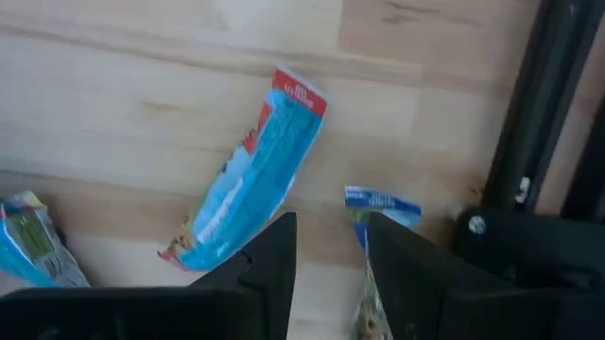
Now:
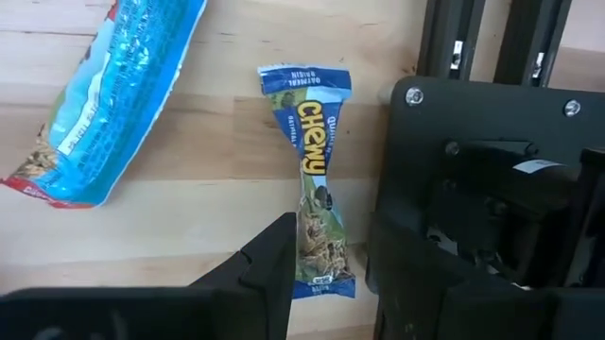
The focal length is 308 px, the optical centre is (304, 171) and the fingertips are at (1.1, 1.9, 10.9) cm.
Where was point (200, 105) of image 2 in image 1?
[296, 205]
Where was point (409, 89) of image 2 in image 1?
[473, 218]
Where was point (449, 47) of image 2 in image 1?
[516, 182]
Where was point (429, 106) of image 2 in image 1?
[491, 236]
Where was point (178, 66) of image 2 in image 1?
[292, 177]
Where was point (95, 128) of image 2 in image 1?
[223, 226]
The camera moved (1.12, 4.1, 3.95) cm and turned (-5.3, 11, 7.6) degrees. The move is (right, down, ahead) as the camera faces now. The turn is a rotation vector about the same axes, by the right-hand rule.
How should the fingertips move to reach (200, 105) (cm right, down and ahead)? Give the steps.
Match in image 1: (296, 205)
Lens distortion: small
Corrected for the turn = (296, 205) rotated by (5.3, -11, -7.6) degrees = (239, 182)
Shift in y = 182 − 105 = 77 px
Pixels from centre = 182 − 171 = 11 px
Depth = (focal length × move down − pixels from centre × move ahead) / shift = (308 × 4.1 − 11 × 3.95) / 77 = (1262.8 − 43.45) / 77 = 1219.35 / 77 = 15.8 cm
Right of the camera = (x − centre x) × depth / focal length = (200 − 304) × 15.8 / 308 = -5.3 cm
Down from the camera = (y − centre y) × depth / focal length = (105 − 171) × 15.8 / 308 = -3.4 cm
Offset = (right, down, depth) − fingertips = (-5.3, -3.4, 15.8) − (1.1, 1.9, 10.9) = (-6.4, -5.3, 4.9) cm
Would closing now pinch that exact spot? no
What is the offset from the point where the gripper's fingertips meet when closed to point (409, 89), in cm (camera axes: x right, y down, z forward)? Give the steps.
Match in image 1: (473, 218)
Lens distortion: small
Corrected for the turn = (473, 218) rotated by (5.3, -11, -7.6) degrees = (404, 170)
Shift in y = 170 − 89 = 81 px
Pixels from centre = 170 − 171 = -1 px
Depth = (focal length × move down − pixels from centre × move ahead) / shift = (308 × 4.1 − (-1) × 3.95) / 81 = (1262.8 − (-3.95)) / 81 = 1266.75 / 81 = 15.6 cm
Right of the camera = (x − centre x) × depth / focal length = (409 − 304) × 15.6 / 308 = 5.3 cm
Down from the camera = (y − centre y) × depth / focal length = (89 − 171) × 15.6 / 308 = -4.2 cm
Offset = (right, down, depth) − fingertips = (5.3, -4.2, 15.6) − (1.1, 1.9, 10.9) = (4.2, -6.1, 4.7) cm
Would closing now pinch that exact spot? no
